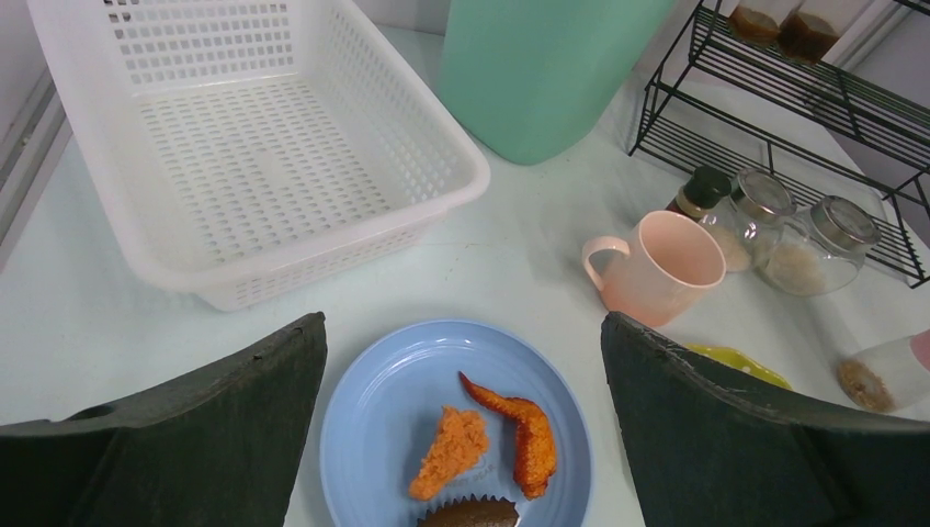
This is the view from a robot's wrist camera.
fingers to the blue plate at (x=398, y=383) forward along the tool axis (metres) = 0.08
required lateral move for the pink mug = right
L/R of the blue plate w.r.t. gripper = left
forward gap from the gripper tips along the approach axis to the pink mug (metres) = 0.23
